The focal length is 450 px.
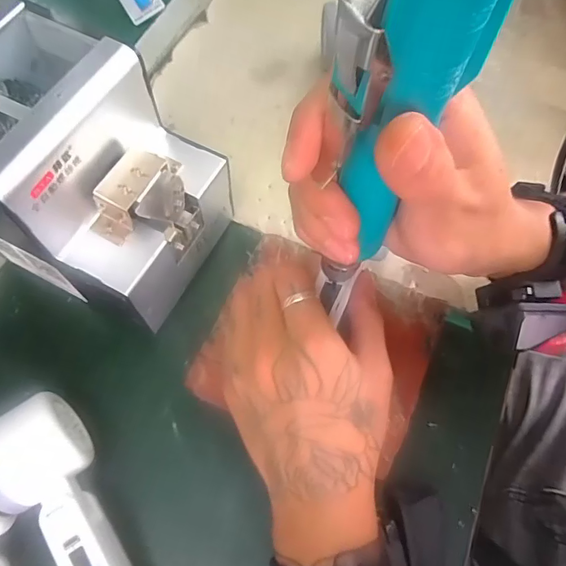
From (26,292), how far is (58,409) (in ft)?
0.39

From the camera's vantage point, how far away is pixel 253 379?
0.24 metres

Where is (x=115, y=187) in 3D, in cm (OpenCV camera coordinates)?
(-10.4, -5.9, 28.0)

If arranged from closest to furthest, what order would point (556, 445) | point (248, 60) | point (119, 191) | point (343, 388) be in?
point (343, 388)
point (119, 191)
point (556, 445)
point (248, 60)

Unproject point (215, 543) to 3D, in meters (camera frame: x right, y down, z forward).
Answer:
(-0.045, 0.174, 0.293)

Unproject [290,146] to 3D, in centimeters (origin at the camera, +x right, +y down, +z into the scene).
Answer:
(0.3, -5.2, 17.5)

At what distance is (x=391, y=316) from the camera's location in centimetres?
31.6

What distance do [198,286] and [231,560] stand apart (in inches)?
8.02

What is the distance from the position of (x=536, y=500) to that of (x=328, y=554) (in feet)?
0.92

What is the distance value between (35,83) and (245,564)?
35.7 cm

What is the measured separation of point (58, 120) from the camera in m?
0.25

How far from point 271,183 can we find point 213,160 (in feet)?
0.31

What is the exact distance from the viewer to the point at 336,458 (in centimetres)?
23.0

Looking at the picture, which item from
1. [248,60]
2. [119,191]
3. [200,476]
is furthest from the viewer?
[248,60]

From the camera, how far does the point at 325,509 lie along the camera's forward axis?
0.744 ft

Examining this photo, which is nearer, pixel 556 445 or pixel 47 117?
pixel 47 117

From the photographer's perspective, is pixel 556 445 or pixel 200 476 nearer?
pixel 200 476

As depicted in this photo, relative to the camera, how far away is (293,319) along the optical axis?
23.4 cm

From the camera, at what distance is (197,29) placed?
48.7cm

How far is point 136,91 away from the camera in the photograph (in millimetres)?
306

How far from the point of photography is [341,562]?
21.7cm

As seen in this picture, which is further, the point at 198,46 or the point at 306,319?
the point at 198,46

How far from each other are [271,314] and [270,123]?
0.853 feet
